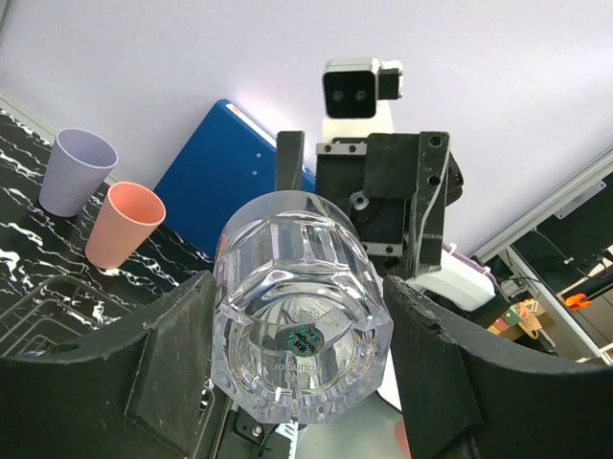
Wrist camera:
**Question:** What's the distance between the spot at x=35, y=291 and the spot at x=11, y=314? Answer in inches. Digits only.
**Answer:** 1.7

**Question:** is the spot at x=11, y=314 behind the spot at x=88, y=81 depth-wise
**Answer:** No.

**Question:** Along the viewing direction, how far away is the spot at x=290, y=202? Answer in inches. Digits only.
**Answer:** 7.2

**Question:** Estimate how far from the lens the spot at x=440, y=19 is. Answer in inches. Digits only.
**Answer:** 24.9

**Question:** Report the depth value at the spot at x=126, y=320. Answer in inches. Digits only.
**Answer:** 3.6

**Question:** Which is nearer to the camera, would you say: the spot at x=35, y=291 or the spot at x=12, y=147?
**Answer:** spot at x=35, y=291

